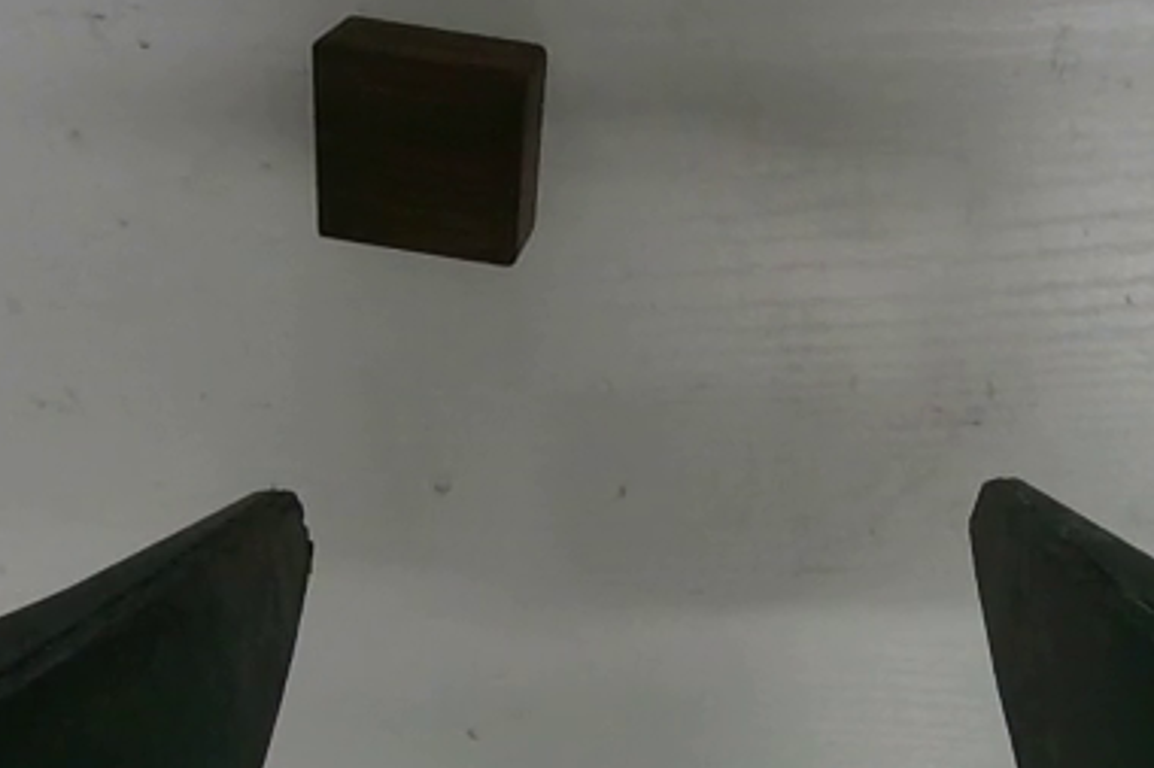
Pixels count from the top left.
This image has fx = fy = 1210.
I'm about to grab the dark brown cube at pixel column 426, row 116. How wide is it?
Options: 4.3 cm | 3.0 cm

3.0 cm

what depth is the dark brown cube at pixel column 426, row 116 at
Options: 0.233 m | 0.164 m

0.164 m

